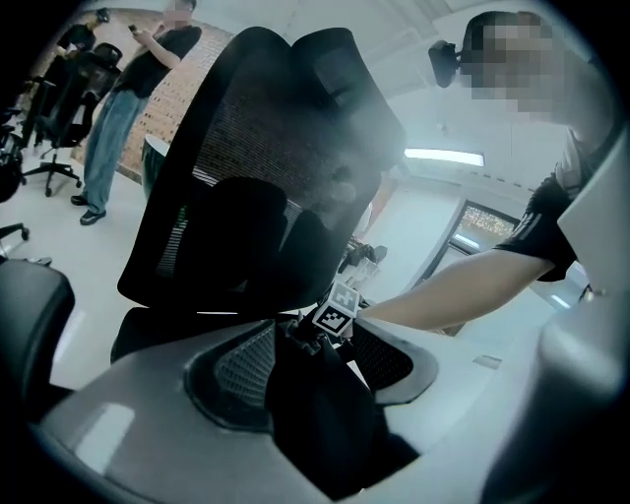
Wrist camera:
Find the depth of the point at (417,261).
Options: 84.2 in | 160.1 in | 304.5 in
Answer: 84.2 in
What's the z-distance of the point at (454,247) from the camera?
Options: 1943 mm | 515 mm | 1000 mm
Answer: 1943 mm
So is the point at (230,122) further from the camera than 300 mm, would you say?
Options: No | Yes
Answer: No
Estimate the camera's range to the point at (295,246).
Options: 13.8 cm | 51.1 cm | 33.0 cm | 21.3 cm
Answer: 33.0 cm
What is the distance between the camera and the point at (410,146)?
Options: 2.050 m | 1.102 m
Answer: 2.050 m
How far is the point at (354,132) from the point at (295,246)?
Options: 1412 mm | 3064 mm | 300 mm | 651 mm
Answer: 300 mm
